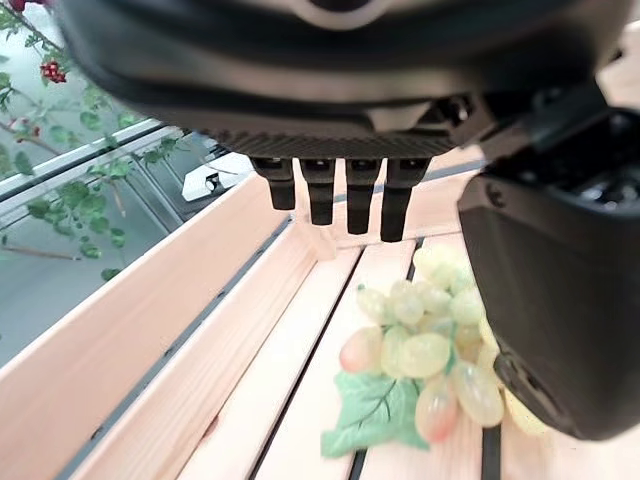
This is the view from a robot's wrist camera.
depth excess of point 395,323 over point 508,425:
4.7cm
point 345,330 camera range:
27.0cm
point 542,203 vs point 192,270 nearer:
point 542,203
